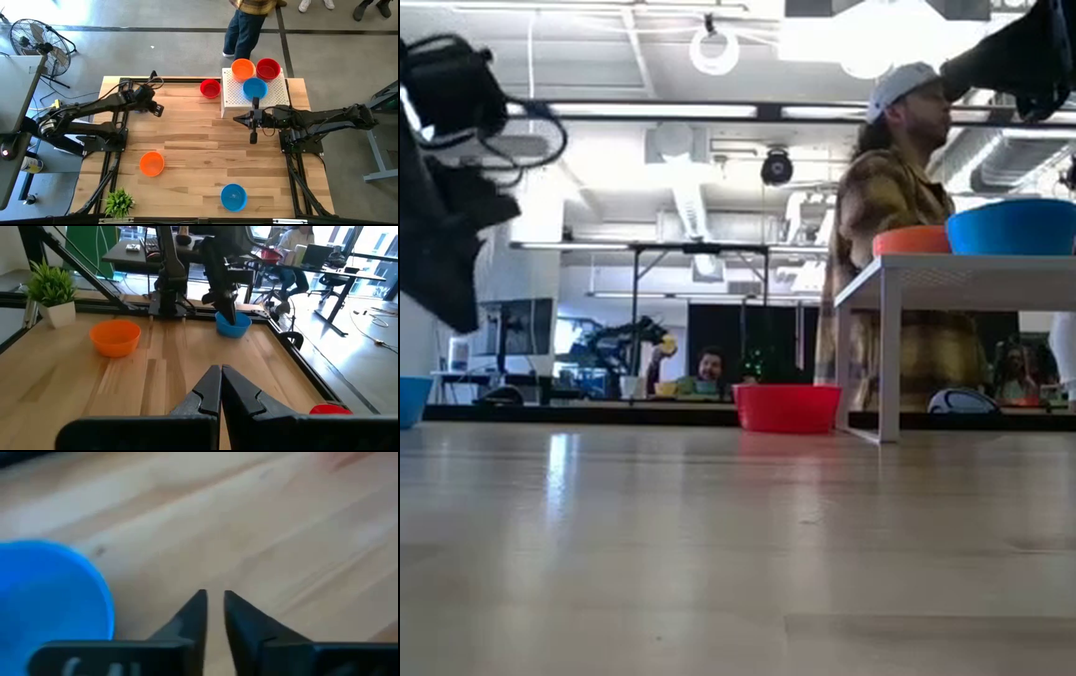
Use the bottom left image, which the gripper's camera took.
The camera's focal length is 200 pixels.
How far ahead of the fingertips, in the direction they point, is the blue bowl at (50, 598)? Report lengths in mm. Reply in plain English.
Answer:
Only counting the approach direction, the blue bowl at (50, 598) is forward of the fingertip plane by 64 mm.
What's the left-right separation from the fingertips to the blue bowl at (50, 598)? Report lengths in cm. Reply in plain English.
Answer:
Taken left-right from the claw, the blue bowl at (50, 598) is located 14.7 cm to the left.
